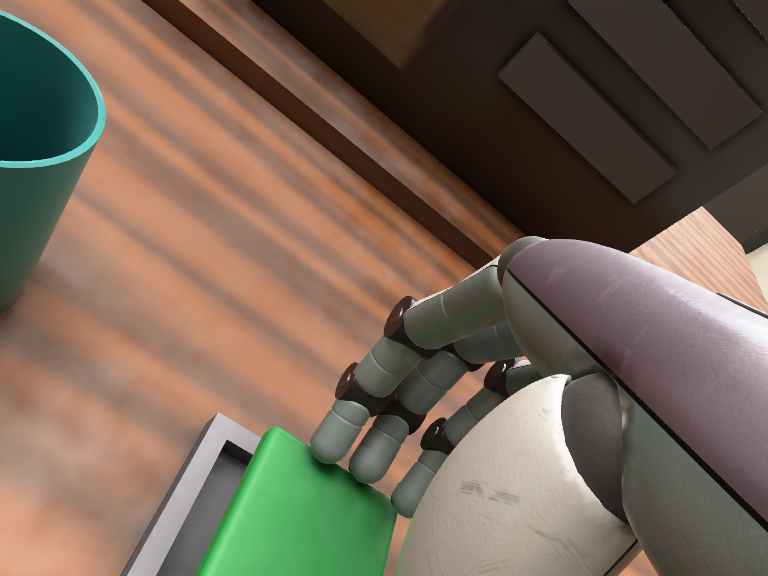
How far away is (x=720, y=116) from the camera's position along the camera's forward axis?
1.188 feet

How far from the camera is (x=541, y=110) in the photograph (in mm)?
386

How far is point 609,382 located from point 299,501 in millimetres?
130

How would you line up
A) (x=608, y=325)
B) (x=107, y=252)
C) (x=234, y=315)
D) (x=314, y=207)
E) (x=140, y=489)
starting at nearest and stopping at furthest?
(x=608, y=325) < (x=140, y=489) < (x=107, y=252) < (x=234, y=315) < (x=314, y=207)

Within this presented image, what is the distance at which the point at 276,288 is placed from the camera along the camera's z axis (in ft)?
0.95

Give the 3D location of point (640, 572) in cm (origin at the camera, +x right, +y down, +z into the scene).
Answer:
(16.1, 17.9, 35.0)

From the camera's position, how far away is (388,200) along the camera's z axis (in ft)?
1.31

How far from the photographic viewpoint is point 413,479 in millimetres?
192

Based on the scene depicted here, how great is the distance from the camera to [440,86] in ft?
1.31

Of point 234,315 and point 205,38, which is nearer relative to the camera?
point 234,315

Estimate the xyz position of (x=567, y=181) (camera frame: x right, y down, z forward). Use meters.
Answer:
(0.140, -0.081, 0.425)

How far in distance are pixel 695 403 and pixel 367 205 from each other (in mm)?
326

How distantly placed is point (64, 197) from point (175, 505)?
0.11 m

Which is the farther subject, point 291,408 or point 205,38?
point 205,38

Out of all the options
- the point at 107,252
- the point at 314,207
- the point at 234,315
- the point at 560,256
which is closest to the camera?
the point at 560,256

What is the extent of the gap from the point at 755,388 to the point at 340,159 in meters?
0.35

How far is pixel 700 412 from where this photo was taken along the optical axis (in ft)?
0.21

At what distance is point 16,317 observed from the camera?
0.20m

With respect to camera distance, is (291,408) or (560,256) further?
(291,408)

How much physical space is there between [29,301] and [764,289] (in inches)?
76.66

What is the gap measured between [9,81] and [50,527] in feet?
0.47

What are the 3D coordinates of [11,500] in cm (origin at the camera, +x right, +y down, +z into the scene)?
(-11.7, 6.7, 17.5)

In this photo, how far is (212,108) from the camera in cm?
33.6
